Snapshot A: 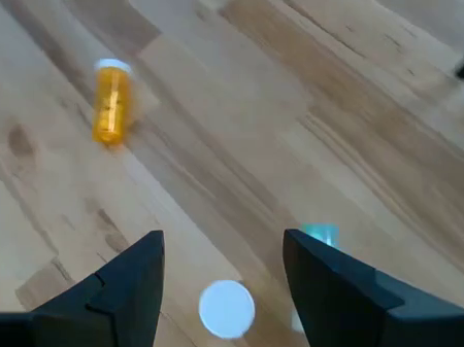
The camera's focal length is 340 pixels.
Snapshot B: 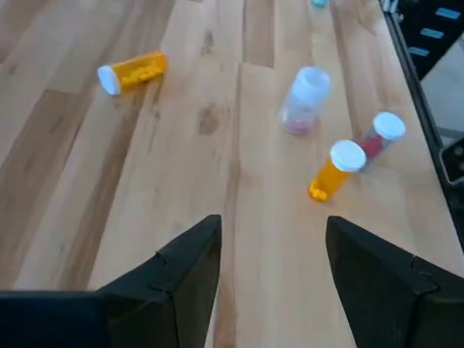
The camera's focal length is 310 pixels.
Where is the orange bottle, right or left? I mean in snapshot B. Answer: Left
